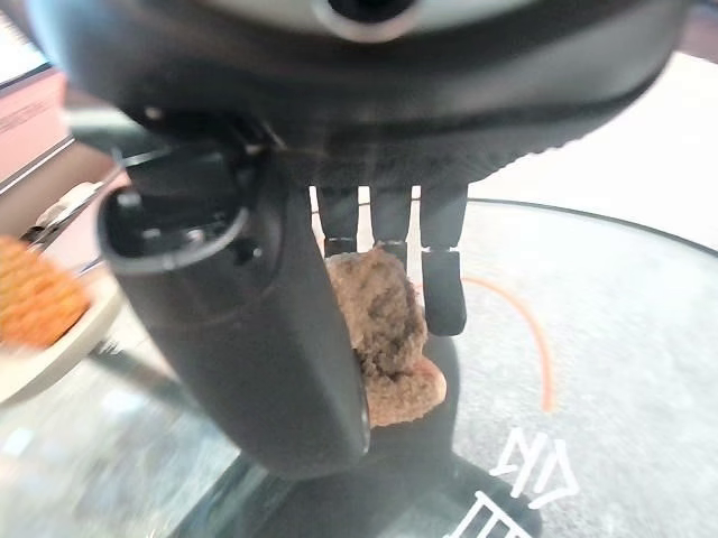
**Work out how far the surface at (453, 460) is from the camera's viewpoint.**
About 0.137 metres from the camera.

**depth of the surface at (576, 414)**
About 0.133 metres from the camera.

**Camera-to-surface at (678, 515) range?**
Estimated at 0.100 metres.

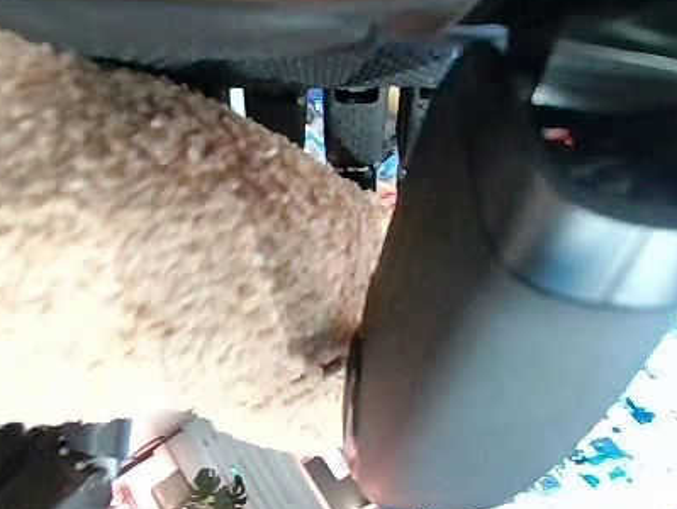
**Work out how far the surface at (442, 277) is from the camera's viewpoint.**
About 0.063 metres from the camera.

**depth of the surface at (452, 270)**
About 0.061 metres from the camera.

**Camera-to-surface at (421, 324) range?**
Estimated at 0.067 metres.

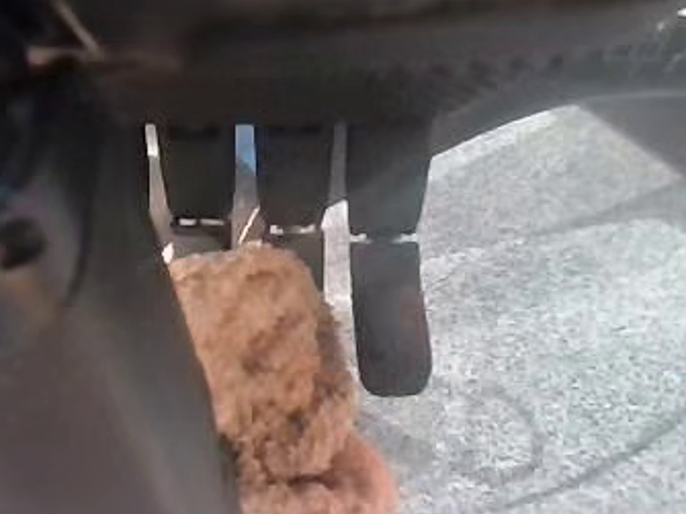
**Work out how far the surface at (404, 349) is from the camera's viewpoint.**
About 0.129 metres from the camera.

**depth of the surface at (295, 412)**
About 0.098 metres from the camera.

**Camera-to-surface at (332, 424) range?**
Estimated at 0.101 metres.

